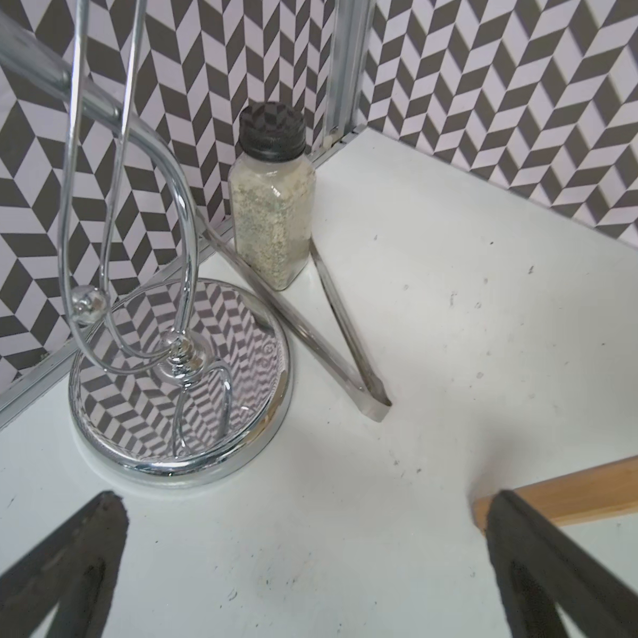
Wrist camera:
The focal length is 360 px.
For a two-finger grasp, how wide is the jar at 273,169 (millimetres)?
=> ~64 millimetres
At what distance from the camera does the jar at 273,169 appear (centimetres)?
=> ~25.0 centimetres
